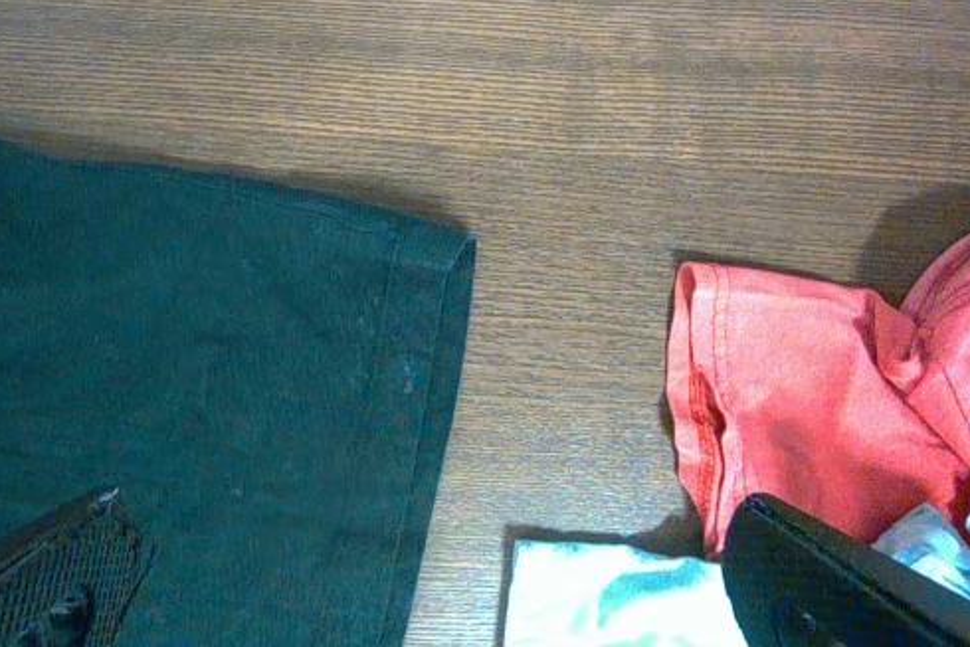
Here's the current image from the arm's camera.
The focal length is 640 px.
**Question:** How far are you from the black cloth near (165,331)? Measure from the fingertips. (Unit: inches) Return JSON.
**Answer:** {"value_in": 7.3}

